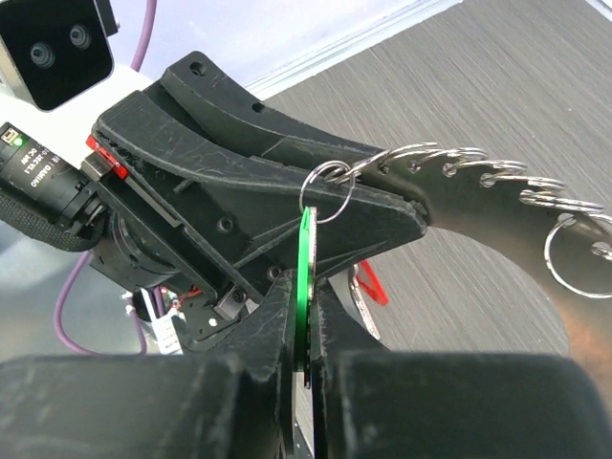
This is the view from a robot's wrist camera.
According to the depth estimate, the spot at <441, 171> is 0.130 m from the camera.
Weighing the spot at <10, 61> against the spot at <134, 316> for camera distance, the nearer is the spot at <10, 61>.
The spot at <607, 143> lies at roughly 0.568 m from the camera.
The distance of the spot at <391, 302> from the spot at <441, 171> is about 0.426 m.
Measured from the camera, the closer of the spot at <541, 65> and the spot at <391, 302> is the spot at <391, 302>.
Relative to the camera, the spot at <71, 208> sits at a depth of 0.222 m.
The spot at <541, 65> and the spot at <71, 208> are 0.686 m apart.
